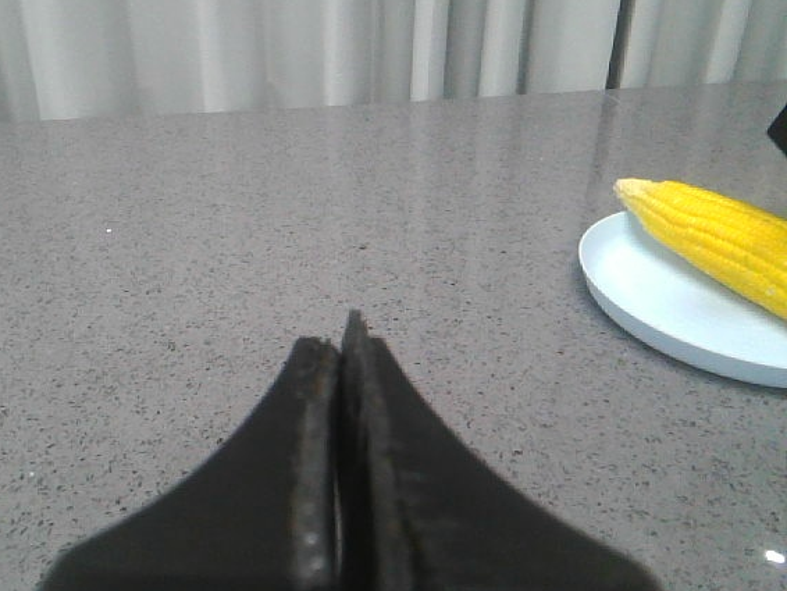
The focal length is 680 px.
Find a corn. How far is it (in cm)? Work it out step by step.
Position in the image: (736, 241)
Edges: (692, 265), (729, 198)
Span in pixels = √((729 − 692)² + (265 − 198)²) = 77 px
Actual span ≈ 4.9 cm
Depth = focal length × actual span ÷ span in pixels = 680 × 4.9 ÷ 77 = 43.3 cm
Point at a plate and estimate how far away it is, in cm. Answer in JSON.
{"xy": [650, 289], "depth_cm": 42.1}
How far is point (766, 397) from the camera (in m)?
0.340
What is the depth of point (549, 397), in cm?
34.2
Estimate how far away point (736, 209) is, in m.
0.417
